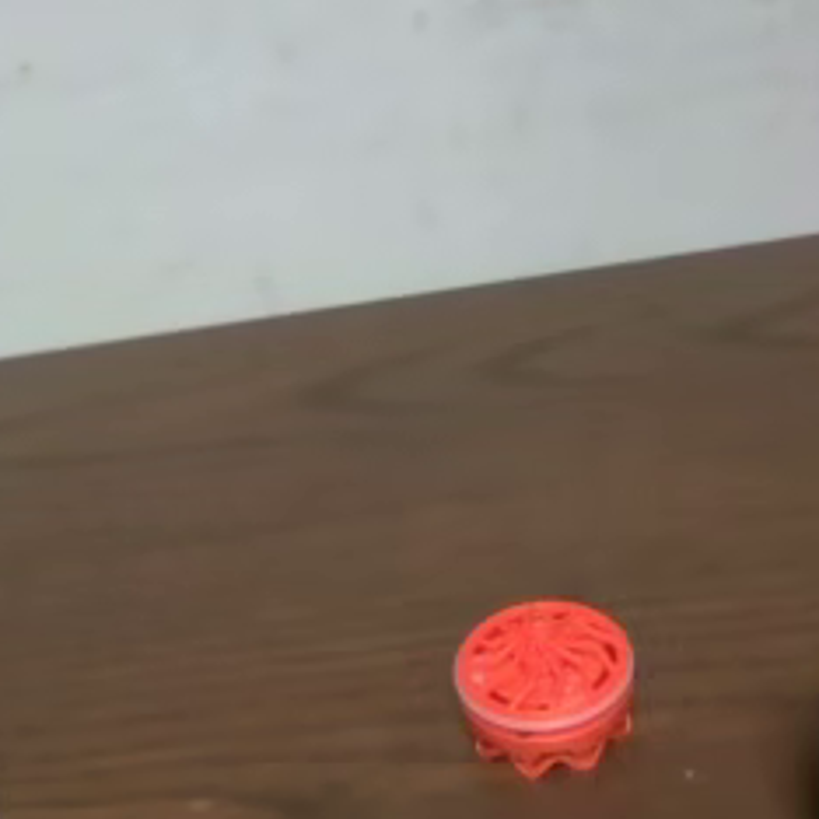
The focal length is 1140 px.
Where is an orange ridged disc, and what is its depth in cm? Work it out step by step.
Location: (544, 684)
Endpoints: (460, 699), (634, 674)
Size in pixels = √((634 − 460)² + (699 − 674)²) = 176 px
Physical size ≈ 4.9 cm
Depth = focal length × physical size ÷ size in pixels = 1140 × 4.9 ÷ 176 = 31.7 cm
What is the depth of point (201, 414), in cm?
52.3
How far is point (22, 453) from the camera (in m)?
0.510
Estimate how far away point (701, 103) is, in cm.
57.5
